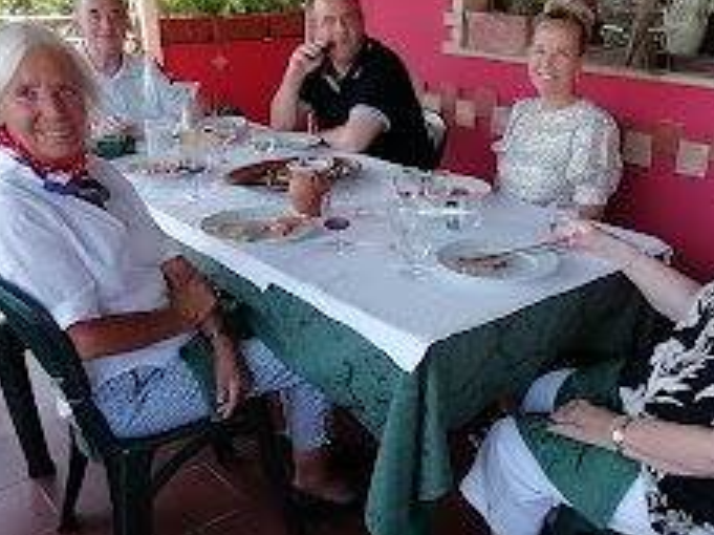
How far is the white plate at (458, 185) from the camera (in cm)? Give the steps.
Endpoints: (432, 184), (491, 186)
Actual size: about 16.2 cm
Size in the image = sqrt((491 - 432)^2 + (186 - 184)^2) = 59 px
Focal length: about 750 px
Distance from the camera = focal length * actual size / size in the image = 750 * 16.2 / 59 = 205.9 cm
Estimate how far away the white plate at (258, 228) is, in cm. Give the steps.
Endpoints: (200, 225), (315, 225)
Actual size: about 26.4 cm
Size in the image = 315 - 200 = 115 px
Distance from the camera = focal length * actual size / size in the image = 750 * 26.4 / 115 = 172.2 cm
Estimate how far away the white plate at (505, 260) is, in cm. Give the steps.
Endpoints: (435, 257), (559, 261)
Actual size: about 25.4 cm
Size in the image = sqrt((559 - 435)^2 + (261 - 257)^2) = 124 px
Distance from the camera = focal length * actual size / size in the image = 750 * 25.4 / 124 = 153.6 cm
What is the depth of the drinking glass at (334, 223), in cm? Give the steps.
Endpoints: (334, 185), (331, 248)
Actual size: about 15.0 cm
Size in the image = sqrt((334 - 331)^2 + (248 - 185)^2) = 63 px
Distance from the camera = focal length * actual size / size in the image = 750 * 15.0 / 63 = 178.6 cm
